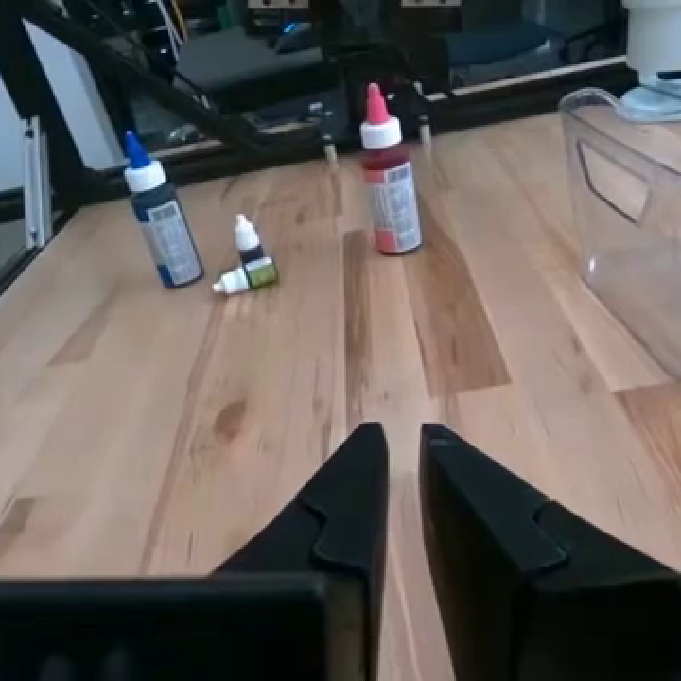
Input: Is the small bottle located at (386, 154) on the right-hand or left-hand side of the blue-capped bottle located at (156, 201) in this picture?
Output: Right.
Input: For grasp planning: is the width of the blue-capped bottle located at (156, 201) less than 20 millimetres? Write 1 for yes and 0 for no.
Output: 0
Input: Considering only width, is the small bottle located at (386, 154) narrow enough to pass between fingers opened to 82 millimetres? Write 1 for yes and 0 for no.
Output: 1
